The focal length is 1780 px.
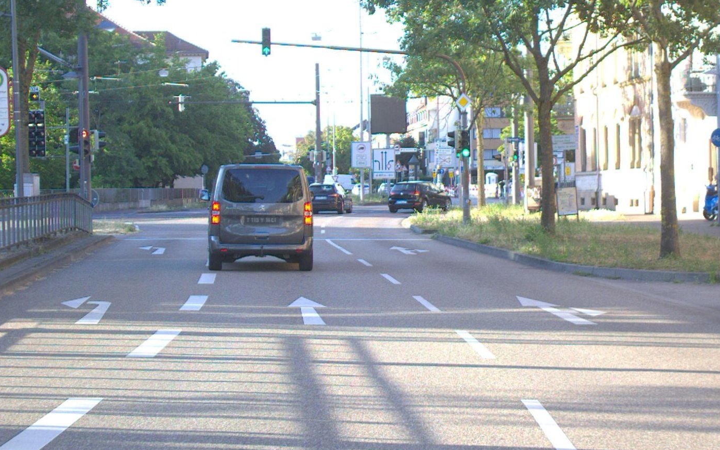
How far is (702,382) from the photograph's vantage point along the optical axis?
14323mm

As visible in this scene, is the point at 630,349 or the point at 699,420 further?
the point at 630,349

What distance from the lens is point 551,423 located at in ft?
38.5

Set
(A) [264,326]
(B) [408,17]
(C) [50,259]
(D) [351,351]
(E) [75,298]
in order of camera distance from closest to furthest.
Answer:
(D) [351,351], (A) [264,326], (E) [75,298], (C) [50,259], (B) [408,17]

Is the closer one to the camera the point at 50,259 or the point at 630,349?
the point at 630,349

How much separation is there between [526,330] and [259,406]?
24.2ft

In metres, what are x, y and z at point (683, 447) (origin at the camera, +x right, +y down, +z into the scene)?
(1.95, 1.33, 10.78)

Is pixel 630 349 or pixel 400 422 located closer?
pixel 400 422

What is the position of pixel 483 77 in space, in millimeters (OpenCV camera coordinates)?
(3859, -4568, 55567)

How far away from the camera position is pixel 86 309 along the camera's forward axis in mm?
21895

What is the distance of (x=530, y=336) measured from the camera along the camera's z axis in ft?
60.5

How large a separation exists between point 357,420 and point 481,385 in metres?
2.27

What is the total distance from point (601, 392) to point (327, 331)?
19.5 feet

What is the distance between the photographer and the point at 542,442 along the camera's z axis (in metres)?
10.9

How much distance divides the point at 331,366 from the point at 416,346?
2.34 m

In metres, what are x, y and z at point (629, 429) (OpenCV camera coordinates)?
(1.72, 1.30, 11.40)

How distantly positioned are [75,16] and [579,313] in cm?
1958

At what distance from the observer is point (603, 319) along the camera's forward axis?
20.9 metres

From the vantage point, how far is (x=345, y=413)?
39.9ft

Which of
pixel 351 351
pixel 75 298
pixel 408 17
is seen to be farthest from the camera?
pixel 408 17

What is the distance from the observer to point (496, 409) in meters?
12.5

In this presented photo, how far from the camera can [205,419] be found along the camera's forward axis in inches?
463

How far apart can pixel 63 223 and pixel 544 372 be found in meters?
24.1
